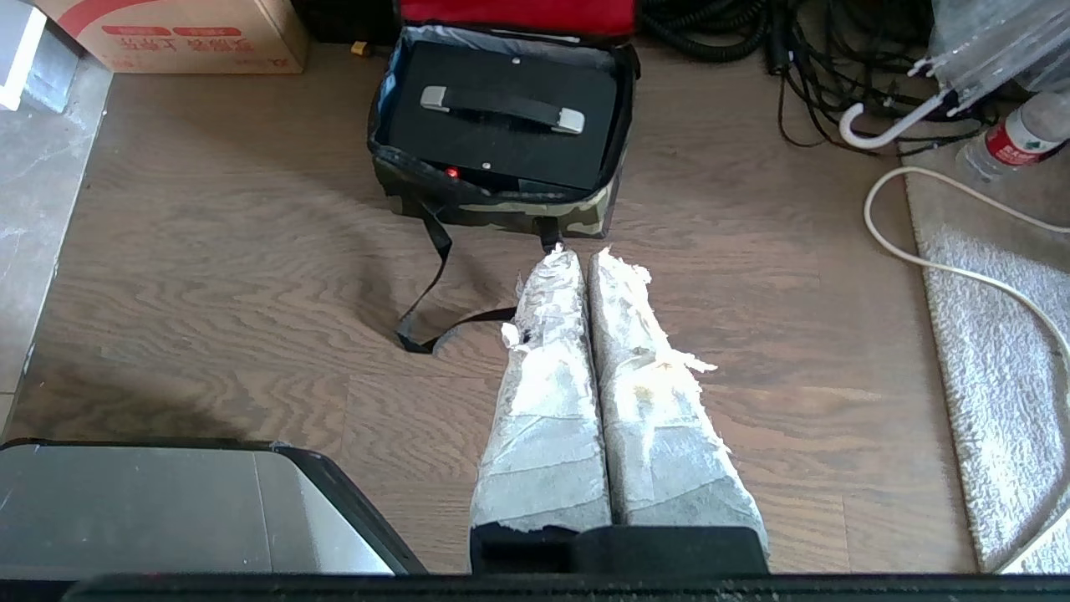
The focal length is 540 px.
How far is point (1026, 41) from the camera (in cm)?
56.9
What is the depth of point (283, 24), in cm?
76.2
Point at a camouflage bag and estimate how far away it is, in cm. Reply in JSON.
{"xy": [501, 206], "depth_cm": 60.6}
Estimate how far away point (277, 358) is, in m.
0.71
